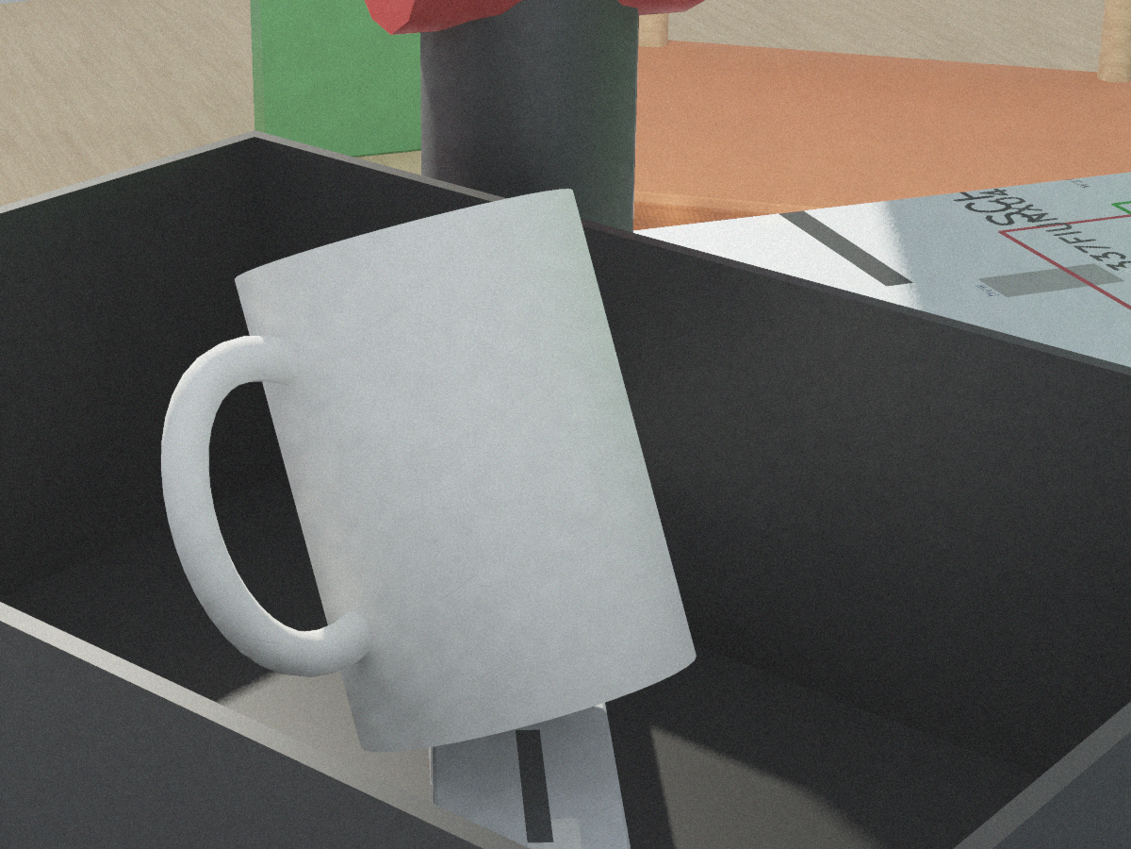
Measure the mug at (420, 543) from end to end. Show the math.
Real size ≈ 11.0 cm
Edges: (340, 242), (472, 738)
Size in pixels = √((472 − 340)² + (738 − 242)²) = 513 px
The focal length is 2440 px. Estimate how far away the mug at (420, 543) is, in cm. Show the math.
Distance from the camera = focal length × real size / size in pixels = 2440 × 11.0 / 513 = 52.3 cm
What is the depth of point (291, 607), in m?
0.72
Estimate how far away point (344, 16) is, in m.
3.19
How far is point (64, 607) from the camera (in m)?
0.72
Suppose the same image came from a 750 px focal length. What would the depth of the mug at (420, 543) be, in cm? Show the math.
Distance from the camera = focal length × real size / size in pixels = 750 × 11.0 / 513 = 16.1 cm
